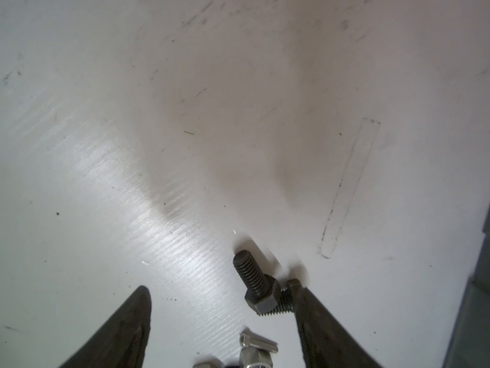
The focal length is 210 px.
How far forward until the jaws are level with the black bolt near <254, 284> (mm)?
Answer:
About 27 mm.
How far do the fingertips need to slide left or right to match up with the black bolt near <254, 284> (mm)?
Answer:
20 mm right or so.
